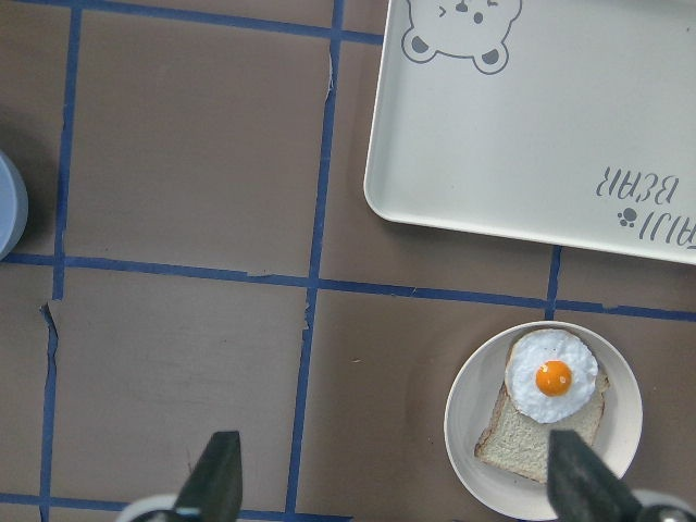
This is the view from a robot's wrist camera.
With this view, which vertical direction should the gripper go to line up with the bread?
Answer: Down.
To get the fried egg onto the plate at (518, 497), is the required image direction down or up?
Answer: Down.
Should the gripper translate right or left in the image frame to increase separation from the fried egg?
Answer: Left.
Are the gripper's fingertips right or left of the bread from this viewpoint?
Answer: Left.
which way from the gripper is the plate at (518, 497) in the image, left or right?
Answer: Right.
